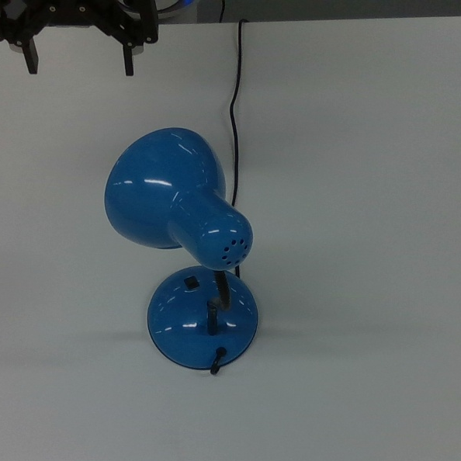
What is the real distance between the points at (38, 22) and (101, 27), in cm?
5.4
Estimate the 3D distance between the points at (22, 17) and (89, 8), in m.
0.08
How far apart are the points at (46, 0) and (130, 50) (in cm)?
9.1
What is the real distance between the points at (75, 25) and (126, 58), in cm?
5.8
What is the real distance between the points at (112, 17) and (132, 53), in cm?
4.1
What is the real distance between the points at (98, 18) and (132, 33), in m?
0.04
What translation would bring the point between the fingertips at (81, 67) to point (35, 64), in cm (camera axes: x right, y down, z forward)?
-4.3, -0.1, -0.6
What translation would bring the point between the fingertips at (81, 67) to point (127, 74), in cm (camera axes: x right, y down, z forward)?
4.6, 0.9, -0.7
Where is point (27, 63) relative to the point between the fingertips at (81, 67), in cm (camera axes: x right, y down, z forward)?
-4.7, 0.2, -2.0
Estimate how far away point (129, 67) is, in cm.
66.0
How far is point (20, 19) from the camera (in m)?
0.63
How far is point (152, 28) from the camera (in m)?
0.62
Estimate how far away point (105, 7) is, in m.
0.60
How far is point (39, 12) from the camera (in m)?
0.59
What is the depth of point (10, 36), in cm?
63.0
